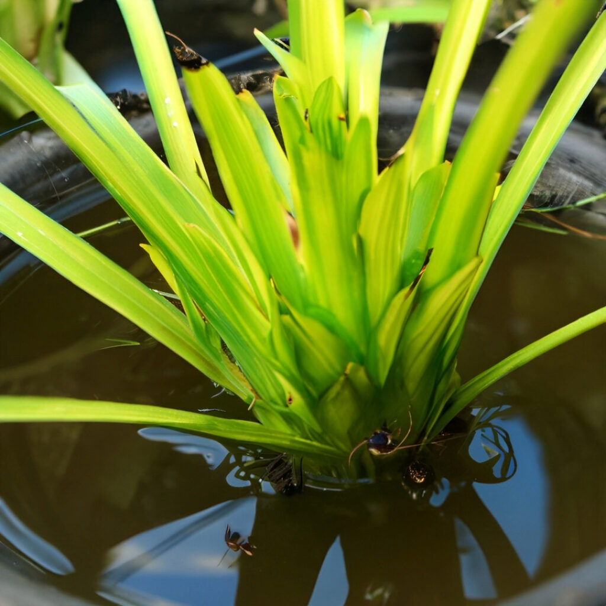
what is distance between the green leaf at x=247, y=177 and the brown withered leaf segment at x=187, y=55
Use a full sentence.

In the real scene, the green leaf at x=247, y=177 and the brown withered leaf segment at x=187, y=55 are separated by 5.9 centimeters, point to point.

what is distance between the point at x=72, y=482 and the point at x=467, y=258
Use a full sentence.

In the real scene, the point at x=72, y=482 and the point at x=467, y=258 are separated by 24.8 centimeters, point to point.

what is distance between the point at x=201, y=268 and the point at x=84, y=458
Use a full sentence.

In the real scene, the point at x=201, y=268 and the point at x=84, y=458 are separated by 15.4 centimeters, point to point.

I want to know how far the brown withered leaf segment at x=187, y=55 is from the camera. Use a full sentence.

The brown withered leaf segment at x=187, y=55 sits 35.1 centimeters from the camera.

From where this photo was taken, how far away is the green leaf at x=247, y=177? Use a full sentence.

In camera coordinates, the green leaf at x=247, y=177 has a depth of 38.9 centimeters.

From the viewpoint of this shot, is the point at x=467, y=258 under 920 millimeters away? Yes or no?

yes

